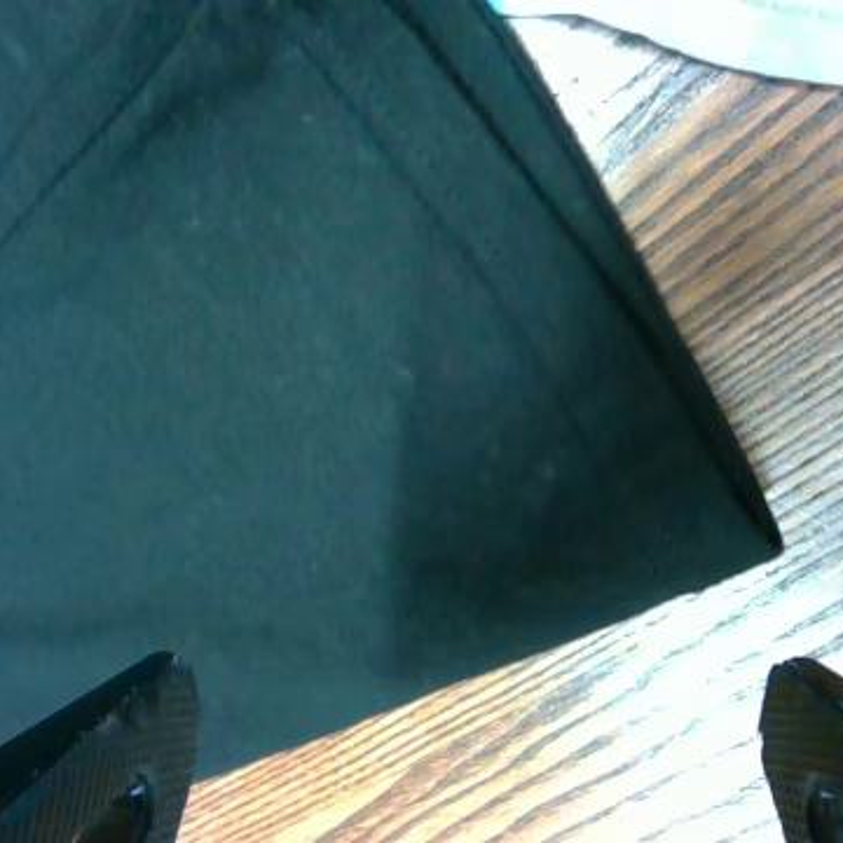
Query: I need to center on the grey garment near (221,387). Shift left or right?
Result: Left
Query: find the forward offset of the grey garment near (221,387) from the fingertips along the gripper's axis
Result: About 7.9 centimetres
